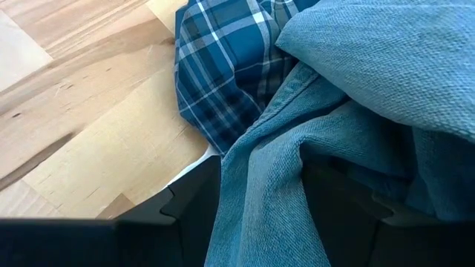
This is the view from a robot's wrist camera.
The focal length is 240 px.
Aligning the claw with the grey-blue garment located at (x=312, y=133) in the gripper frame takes 2.2cm right and 1.8cm up.
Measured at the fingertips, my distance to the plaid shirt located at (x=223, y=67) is 6.4cm.
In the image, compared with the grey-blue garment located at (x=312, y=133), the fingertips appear lower.
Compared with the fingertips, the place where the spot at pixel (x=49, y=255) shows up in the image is lower.
